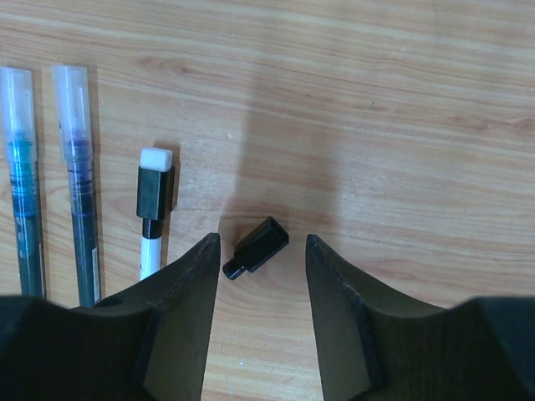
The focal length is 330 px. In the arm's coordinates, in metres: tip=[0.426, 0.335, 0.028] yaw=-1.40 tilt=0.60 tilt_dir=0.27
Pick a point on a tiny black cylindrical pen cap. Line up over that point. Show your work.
Tiny black cylindrical pen cap: pixel (268, 238)
Where the gripper would land: (251, 241)
Gap right in the image ≈ 0.009 m
Gap up in the image ≈ 0.003 m
Image right, in the arm's axes = (cos(yaw), sin(yaw)) = (cos(-1.40), sin(-1.40)) = (0.170, -0.985)
Image up, in the arm's axes = (-sin(yaw), cos(yaw)) = (0.985, 0.170)
Move = gap right · image right + gap up · image up = 0.009 · (0.170, -0.985) + 0.003 · (0.985, 0.170) = (0.004, -0.008) m
Goal = tip + move = (0.426, 0.335) + (0.004, -0.008) = (0.430, 0.327) m
Distance to move = √(0.004² + (-0.008)²) = 0.009 m
Lined up before the move (within 0.02 m)? 0.009 < 0.02, so yes
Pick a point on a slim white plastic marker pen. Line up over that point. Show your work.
Slim white plastic marker pen: pixel (156, 169)
Where the gripper would land: (251, 241)
Gap right in the image ≈ -0.040 m
Gap up in the image ≈ 0.033 m
Image right, in the arm's axes = (cos(yaw), sin(yaw)) = (cos(-1.40), sin(-1.40)) = (0.170, -0.985)
Image up, in the arm's axes = (-sin(yaw), cos(yaw)) = (0.985, 0.170)
Move = gap right · image right + gap up · image up = -0.040 · (0.170, -0.985) + 0.033 · (0.985, 0.170) = (0.026, 0.045) m
Goal = tip + move = (0.426, 0.335) + (0.026, 0.045) = (0.452, 0.380) m
Distance to move = √(0.026² + 0.045²) = 0.052 m
Lined up before the move (within 0.02 m)? 0.052 ≥ 0.02, so no
